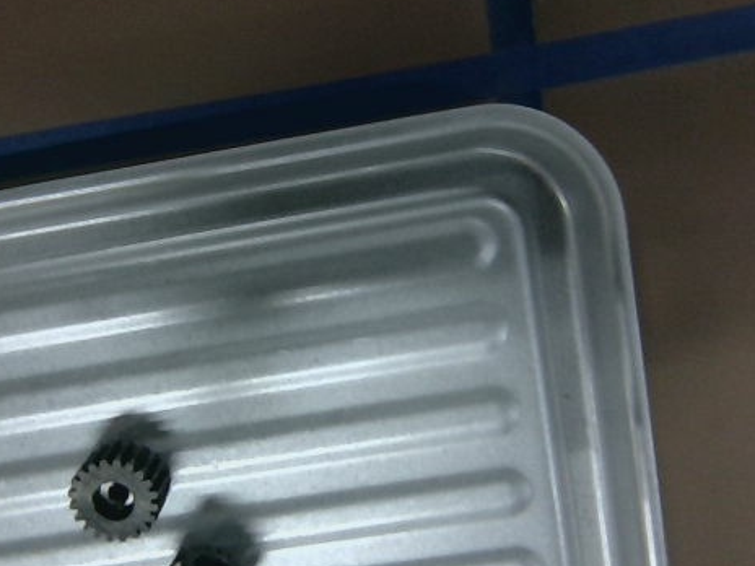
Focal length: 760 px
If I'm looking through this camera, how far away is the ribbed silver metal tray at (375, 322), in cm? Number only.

17.4

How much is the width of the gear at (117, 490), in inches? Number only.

0.8

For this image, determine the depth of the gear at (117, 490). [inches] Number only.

7.1

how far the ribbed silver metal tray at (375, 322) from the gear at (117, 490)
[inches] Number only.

2.9

